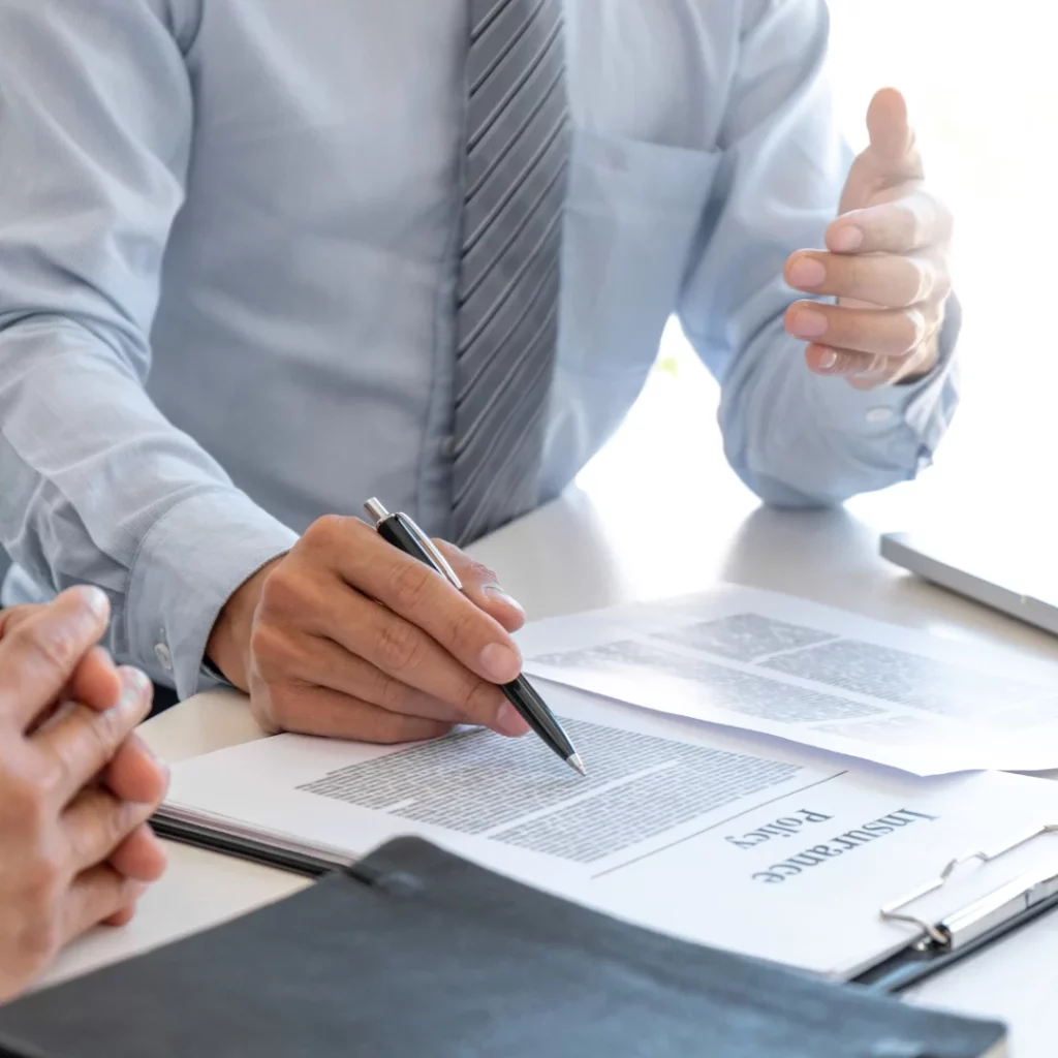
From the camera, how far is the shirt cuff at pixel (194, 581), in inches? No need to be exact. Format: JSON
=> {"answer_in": 37}
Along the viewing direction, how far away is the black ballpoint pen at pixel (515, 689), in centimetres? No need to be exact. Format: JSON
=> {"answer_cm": 82}
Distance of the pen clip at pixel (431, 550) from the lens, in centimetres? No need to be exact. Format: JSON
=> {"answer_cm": 86}
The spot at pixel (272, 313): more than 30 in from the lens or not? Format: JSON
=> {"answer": true}
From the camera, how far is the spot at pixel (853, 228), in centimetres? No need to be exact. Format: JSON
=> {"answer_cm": 103}
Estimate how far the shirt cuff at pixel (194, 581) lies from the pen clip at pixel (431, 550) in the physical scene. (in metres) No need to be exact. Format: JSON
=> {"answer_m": 0.13}
